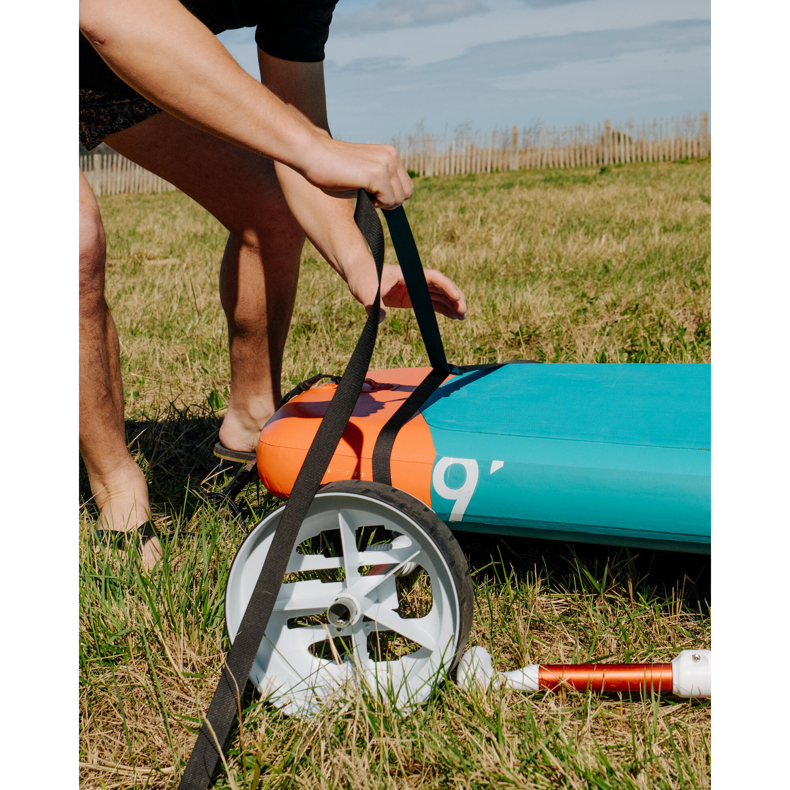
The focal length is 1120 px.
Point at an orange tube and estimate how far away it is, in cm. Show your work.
Location: (607, 676)
Edges: (538, 676), (670, 678)
Apparent size = √((670 - 538)² + (678 - 676)²) = 132 px
True size ≈ 14.0 cm
Depth = focal length · true size / apparent size = 1120 · 14.0 / 132 = 118.8 cm
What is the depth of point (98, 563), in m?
1.373
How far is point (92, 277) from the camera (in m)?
1.372
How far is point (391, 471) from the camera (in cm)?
127.3
